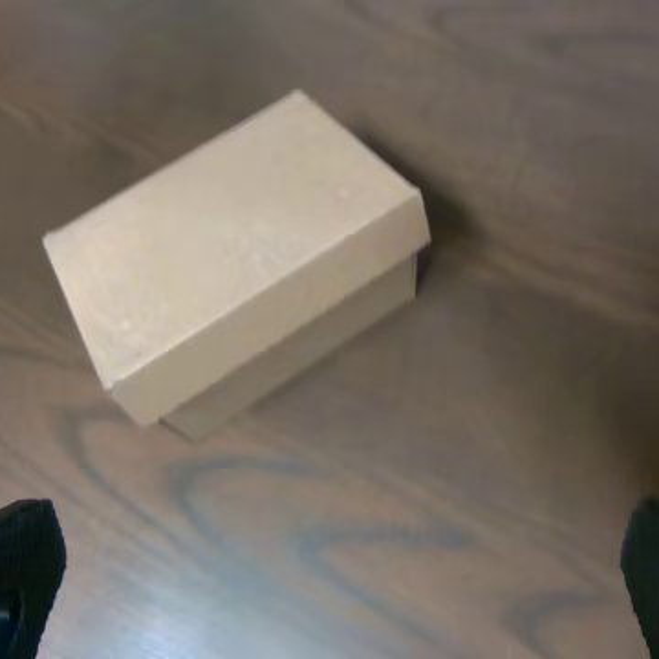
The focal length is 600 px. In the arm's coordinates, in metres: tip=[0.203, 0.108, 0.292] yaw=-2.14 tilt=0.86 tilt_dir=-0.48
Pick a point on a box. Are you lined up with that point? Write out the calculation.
Box: pixel (237, 264)
Where the gripper would land if lowered vertically: (387, 582)
Offset right in the picture: about -0.075 m
Offset up in the picture: about 0.156 m
Picture right, in the arm's axes = (cos(yaw), sin(yaw)) = (cos(-2.14), sin(-2.14)) = (-0.539, -0.842)
Picture up, in the arm's axes = (-sin(yaw), cos(yaw)) = (0.842, -0.539)
Move = offset right * picture right + offset up * picture up = -0.075 * (-0.539, -0.842) + 0.156 * (0.842, -0.539) = (0.172, -0.021) m
Target = tip + move = (0.203, 0.108) + (0.172, -0.021) = (0.375, 0.087) m
Distance to move = sqrt(0.172^2 + (-0.021)^2) = 0.173 m
Lined up (within 0.02 m)? 0.173 >= 0.02, so no
